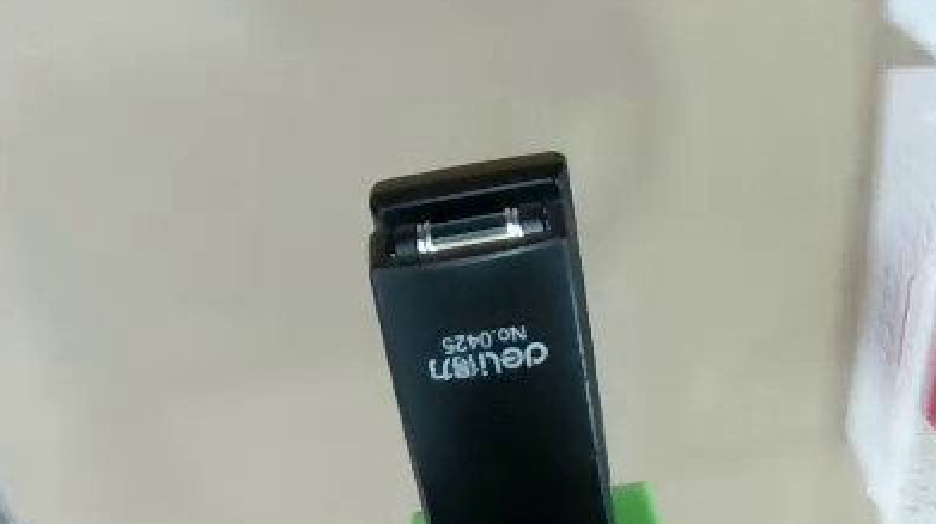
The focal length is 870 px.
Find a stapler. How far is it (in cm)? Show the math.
Pixel: (494, 410)
Edges: (421, 508), (610, 477)
Apparent span = √((610 − 421)² + (508 − 477)²) = 192 px
Real span ≈ 2.7 cm
Distance from the camera = focal length × real span ÷ apparent span = 870 × 2.7 ÷ 192 = 12.2 cm
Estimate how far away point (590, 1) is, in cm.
30.7
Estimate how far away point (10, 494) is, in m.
0.409
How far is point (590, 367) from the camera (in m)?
0.117
